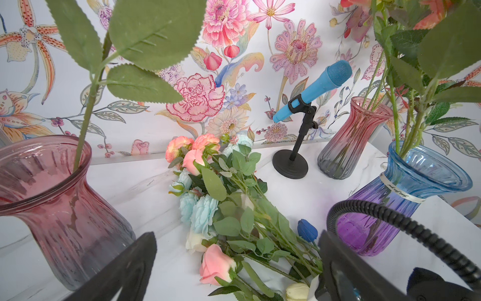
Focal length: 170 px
> Reading this photo left to right like a line of text, which comes first, the blue tulip near <306, 230> or the pink bud near <213, 61>?
the pink bud
> Poking the pink bud near <213, 61> so it drifts toward the blue tulip near <306, 230>: left or right side, as the camera sees it?
left
